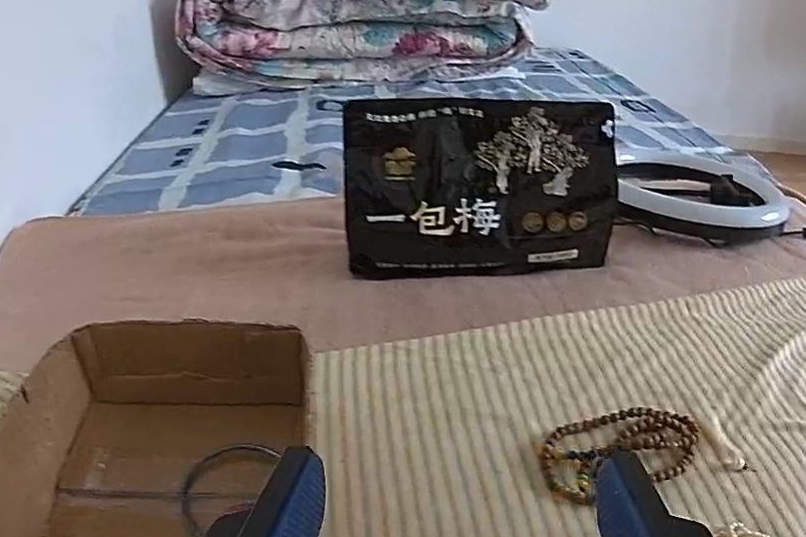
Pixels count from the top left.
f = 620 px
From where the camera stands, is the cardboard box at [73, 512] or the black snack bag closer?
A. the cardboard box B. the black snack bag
A
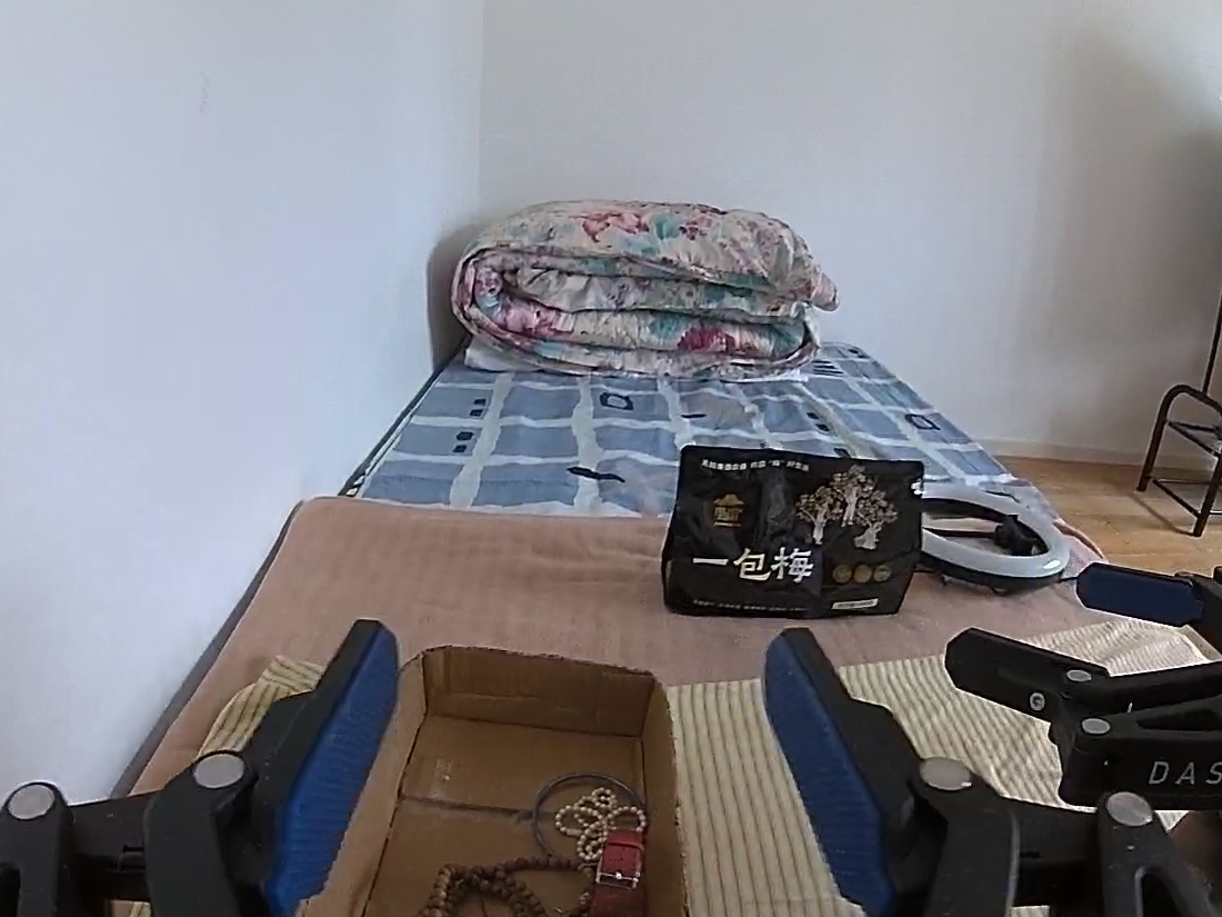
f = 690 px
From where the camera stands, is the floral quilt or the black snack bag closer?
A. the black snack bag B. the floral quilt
A
